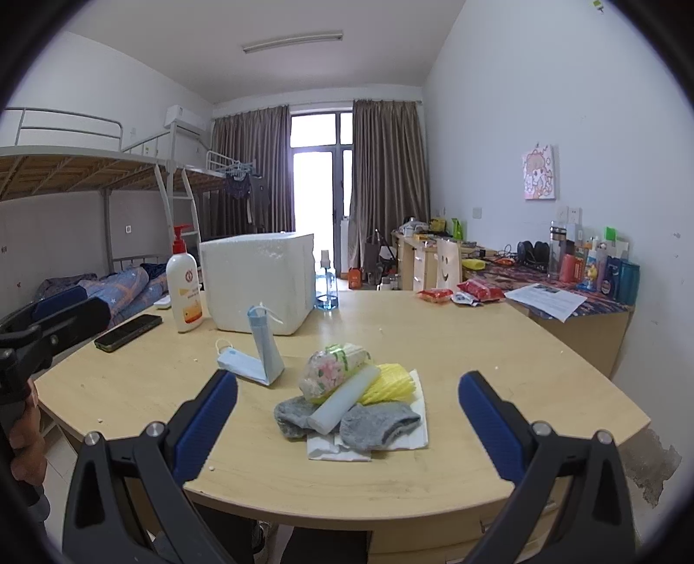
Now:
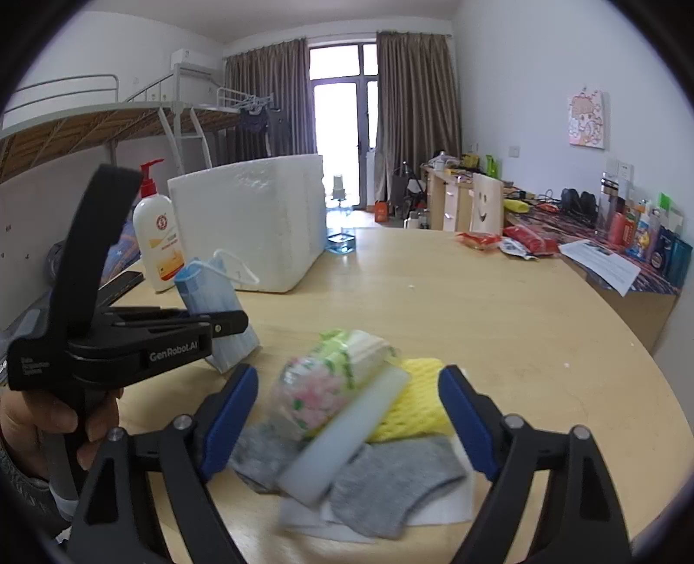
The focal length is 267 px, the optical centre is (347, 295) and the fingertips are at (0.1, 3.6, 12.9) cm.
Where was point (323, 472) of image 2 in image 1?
[335, 413]
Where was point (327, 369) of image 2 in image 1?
[334, 357]
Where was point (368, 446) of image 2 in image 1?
[359, 403]
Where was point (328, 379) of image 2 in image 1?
[335, 362]
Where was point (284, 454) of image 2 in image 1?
[308, 411]
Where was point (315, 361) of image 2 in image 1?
[328, 352]
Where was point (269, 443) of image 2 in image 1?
[298, 409]
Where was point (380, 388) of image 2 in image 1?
[363, 374]
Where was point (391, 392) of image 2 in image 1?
[369, 376]
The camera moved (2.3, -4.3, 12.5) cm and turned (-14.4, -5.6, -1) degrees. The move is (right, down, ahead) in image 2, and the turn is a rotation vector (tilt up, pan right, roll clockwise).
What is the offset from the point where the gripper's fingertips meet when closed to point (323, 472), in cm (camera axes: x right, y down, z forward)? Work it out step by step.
In image 1: (335, 413)
Lens distortion: too large to triangulate
Depth by eye ≈ 11.4 cm
Right of the camera ≈ -1.2 cm
Down from the camera ≈ 9.0 cm
From the fingertips = (right, down, depth) − fingertips = (-1.2, 9.0, 11.4) − (0.1, 3.6, 12.9) = (-1.3, 5.4, -1.5) cm
Would the fingertips close on that exact spot? no
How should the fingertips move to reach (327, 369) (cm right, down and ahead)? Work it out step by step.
In image 1: (334, 357)
Lens distortion: small
Corrected for the turn = (334, 357) rotated by (14.4, 5.6, 1) degrees = (360, 289)
Shift in y = 289 − 369 = -80 px
Pixels from centre = 289 − 295 = -6 px
Depth = (focal length × move down − pixels from centre × move ahead) / shift = (267 × (-4.3) − (-6) × 12.5) / (-80) = (-1148.1 − (-75)) / (-80) = -1073.1 / (-80) = 13.4 cm
Right of the camera ≈ -1.0 cm
Down from the camera ≈ 3.9 cm
From the fingertips = (right, down, depth) − fingertips = (-1.0, 3.9, 13.4) − (0.1, 3.6, 12.9) = (-1.1, 0.3, 0.5) cm
Would the fingertips close on that exact spot? maybe
